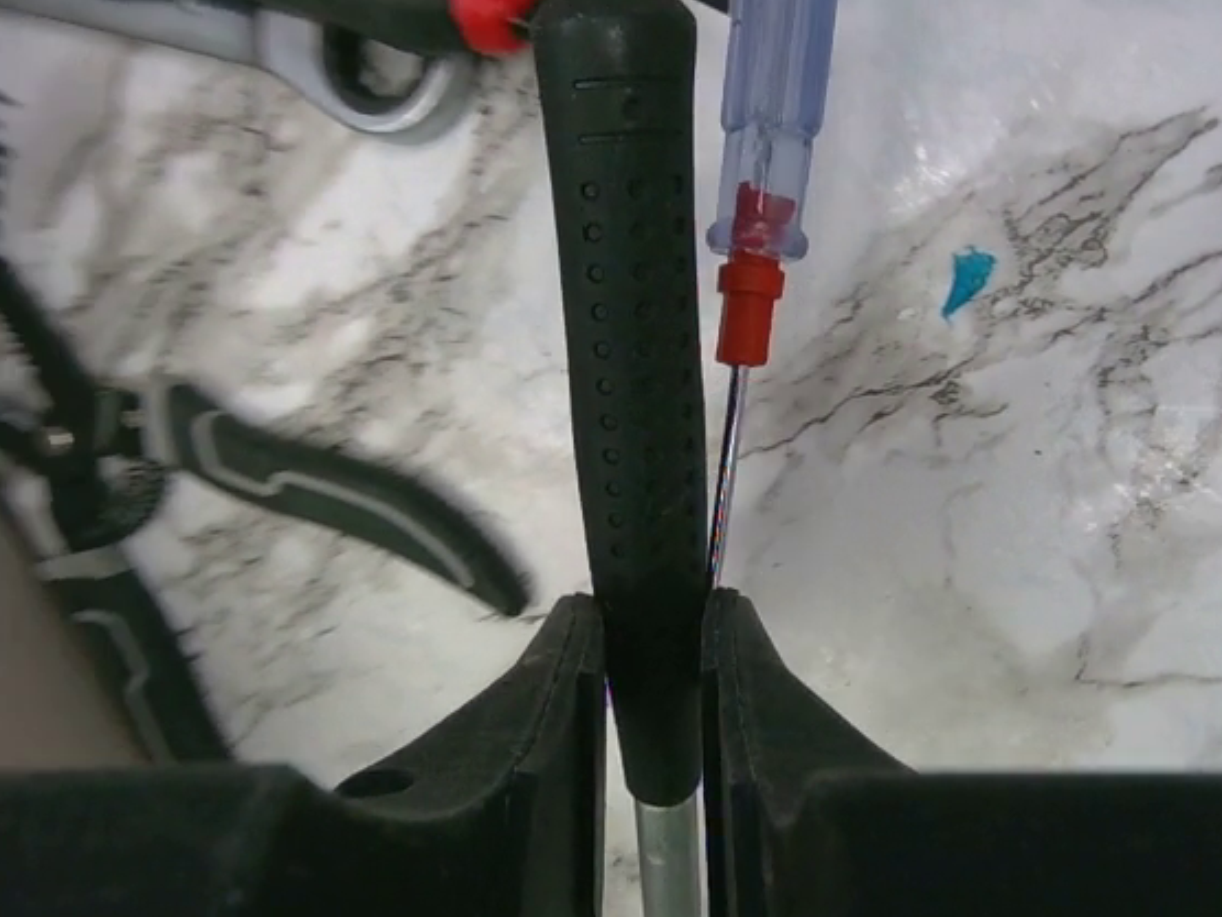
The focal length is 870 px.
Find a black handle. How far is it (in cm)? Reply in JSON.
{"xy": [616, 56], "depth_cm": 10.2}
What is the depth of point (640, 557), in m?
0.131
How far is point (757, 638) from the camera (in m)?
0.120
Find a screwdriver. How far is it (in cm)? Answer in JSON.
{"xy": [783, 12], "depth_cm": 12.7}
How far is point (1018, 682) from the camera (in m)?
0.184
